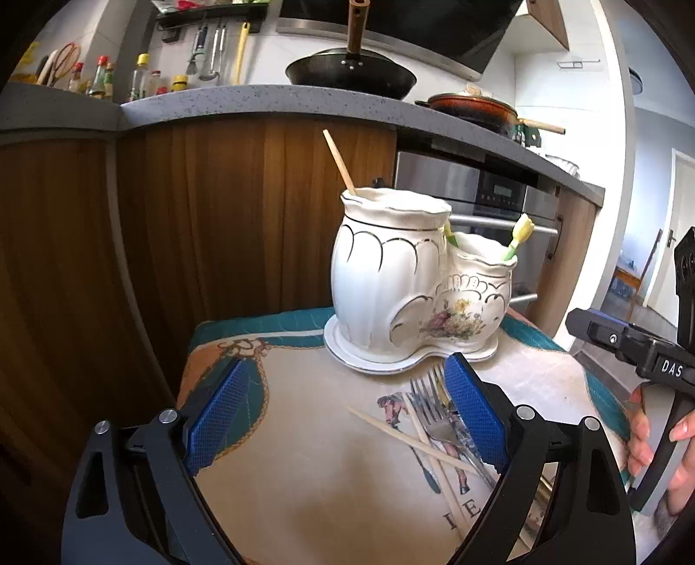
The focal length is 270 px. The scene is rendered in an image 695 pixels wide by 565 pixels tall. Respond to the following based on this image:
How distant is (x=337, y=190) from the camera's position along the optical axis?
0.41 m

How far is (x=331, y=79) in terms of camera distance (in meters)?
0.48

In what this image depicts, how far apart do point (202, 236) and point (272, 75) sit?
0.72 meters

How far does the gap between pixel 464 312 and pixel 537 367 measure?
0.14 metres

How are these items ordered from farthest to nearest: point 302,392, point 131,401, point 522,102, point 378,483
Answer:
1. point 522,102
2. point 131,401
3. point 302,392
4. point 378,483

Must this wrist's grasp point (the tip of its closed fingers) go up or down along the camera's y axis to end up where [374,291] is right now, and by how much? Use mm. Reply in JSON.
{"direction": "up", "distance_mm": 32}

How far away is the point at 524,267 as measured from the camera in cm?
65.5

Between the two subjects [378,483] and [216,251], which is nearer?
[378,483]

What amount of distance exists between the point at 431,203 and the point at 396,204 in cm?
3.0

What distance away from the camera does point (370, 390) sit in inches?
8.46

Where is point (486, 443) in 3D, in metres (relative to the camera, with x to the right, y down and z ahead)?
(0.045, 0.051, 0.068)

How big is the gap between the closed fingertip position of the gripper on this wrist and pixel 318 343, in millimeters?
138

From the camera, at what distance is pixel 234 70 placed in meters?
0.61

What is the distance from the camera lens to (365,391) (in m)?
0.21

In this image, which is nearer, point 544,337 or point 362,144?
point 544,337

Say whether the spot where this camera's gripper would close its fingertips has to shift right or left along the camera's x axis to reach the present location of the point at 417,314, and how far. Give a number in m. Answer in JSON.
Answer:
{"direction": "right", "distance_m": 0.051}

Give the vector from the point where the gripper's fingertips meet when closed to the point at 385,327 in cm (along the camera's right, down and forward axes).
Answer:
(2.8, -0.5, 6.3)

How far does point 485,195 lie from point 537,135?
0.88m

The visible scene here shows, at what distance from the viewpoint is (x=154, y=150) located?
0.909 feet

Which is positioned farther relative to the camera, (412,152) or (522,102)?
(522,102)

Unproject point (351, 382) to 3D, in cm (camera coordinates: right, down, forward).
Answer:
(0.3, 8.2, 22.3)

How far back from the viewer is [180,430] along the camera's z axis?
62 millimetres

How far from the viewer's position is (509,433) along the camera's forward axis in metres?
0.06

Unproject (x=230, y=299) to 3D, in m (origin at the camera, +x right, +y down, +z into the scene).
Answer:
(-0.201, 0.021, 0.428)

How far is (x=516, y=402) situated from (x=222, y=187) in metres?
0.45

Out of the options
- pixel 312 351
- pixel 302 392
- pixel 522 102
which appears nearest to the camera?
pixel 302 392

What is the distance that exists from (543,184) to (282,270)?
80.5 cm
